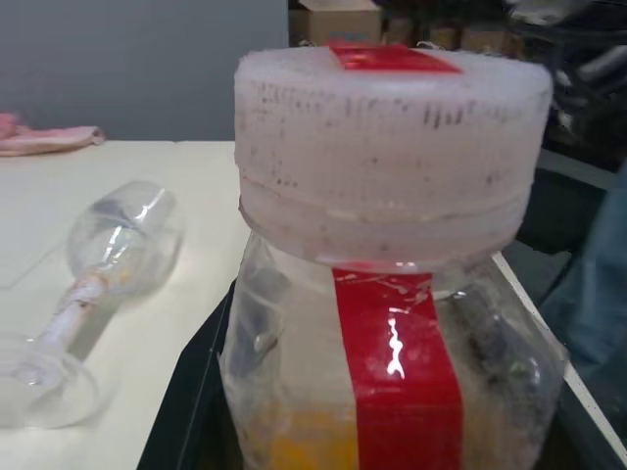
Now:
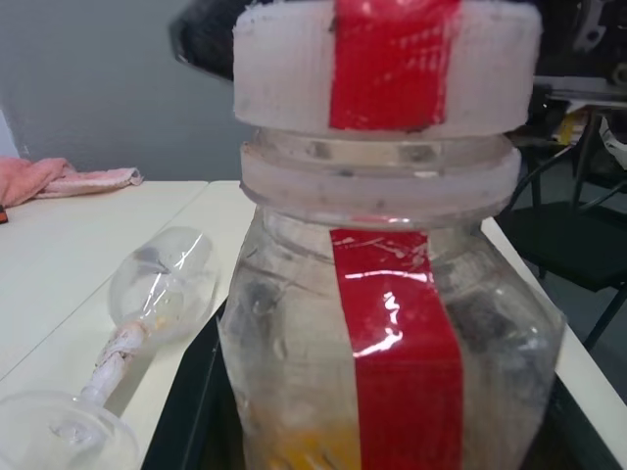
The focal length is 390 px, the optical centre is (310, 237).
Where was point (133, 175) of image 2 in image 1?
[94, 134]
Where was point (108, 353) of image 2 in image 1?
[66, 302]
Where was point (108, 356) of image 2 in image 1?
[66, 305]
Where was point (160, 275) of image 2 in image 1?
[120, 228]
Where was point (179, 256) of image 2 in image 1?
[140, 209]
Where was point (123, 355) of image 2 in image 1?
[83, 304]
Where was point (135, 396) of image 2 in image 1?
[96, 343]
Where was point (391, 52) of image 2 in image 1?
moved
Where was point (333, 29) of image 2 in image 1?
moved
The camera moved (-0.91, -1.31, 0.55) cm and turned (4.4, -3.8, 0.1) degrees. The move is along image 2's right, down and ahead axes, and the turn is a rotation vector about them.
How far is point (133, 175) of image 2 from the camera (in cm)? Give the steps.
Match in image 1: (94, 134)
Lens distortion: small
Corrected for the turn = (94, 134) rotated by (-4.4, 3.8, -0.1) degrees = (130, 169)
Shift in y = 169 - 175 = -6 px, too small to triangulate
Depth ≈ 69.3 cm
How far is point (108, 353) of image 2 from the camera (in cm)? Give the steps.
Match in image 1: (66, 302)
Lens distortion: small
Corrected for the turn = (66, 302) rotated by (-4.4, 3.8, -0.1) degrees = (97, 331)
Shift in y = 331 - 353 = -22 px
Pixels from centre = 331 - 237 = 94 px
Depth = (focal length * move down - pixels from centre * move ahead) / shift = (390 * (-1.31) - 94 * 0.55) / (-22) = (-510.9 - 51.7) / (-22) = -562.6 / (-22) = 25.6 cm
